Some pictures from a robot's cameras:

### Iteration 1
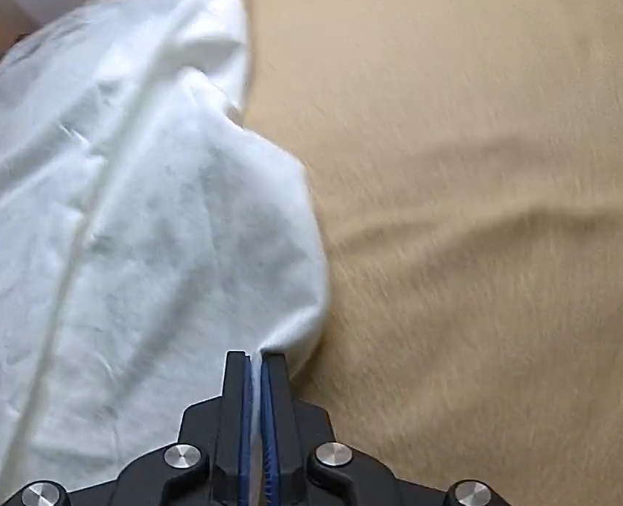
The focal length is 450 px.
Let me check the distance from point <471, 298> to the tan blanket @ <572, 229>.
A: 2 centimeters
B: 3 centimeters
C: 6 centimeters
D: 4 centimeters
D
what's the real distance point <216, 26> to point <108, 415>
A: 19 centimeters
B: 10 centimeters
A
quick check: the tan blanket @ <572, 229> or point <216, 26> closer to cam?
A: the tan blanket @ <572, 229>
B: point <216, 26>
A
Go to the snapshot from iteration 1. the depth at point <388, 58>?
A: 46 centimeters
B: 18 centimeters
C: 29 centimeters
B
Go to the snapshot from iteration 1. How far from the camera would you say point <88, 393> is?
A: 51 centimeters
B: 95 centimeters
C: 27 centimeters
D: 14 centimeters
D

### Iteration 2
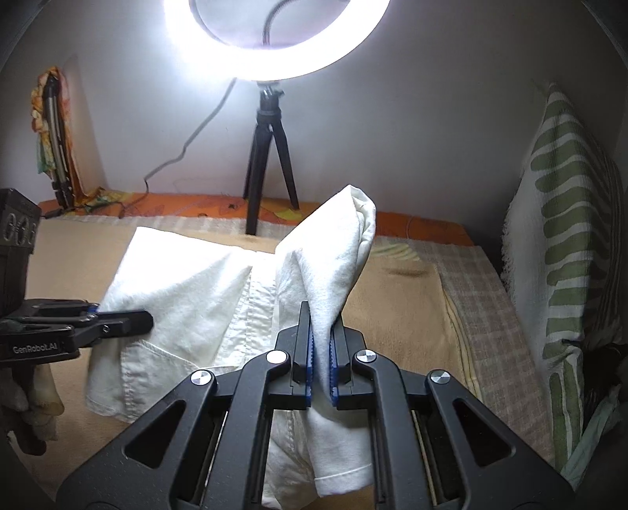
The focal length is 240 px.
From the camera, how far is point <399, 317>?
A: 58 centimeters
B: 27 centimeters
B
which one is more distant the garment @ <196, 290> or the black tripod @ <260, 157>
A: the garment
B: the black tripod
B
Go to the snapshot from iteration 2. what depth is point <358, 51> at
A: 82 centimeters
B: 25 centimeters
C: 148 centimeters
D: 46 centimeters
B
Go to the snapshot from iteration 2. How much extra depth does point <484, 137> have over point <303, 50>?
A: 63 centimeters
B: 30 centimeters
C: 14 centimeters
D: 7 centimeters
C
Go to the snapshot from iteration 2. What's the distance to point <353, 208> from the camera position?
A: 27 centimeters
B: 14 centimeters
B
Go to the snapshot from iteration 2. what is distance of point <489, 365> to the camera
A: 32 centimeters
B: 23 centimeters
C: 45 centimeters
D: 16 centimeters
B
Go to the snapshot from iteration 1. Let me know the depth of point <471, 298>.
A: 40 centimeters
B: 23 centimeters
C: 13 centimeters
C
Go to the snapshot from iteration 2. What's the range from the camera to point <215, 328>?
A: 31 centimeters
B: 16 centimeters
B
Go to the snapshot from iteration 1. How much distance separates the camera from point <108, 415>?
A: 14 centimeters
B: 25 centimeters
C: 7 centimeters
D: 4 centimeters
A
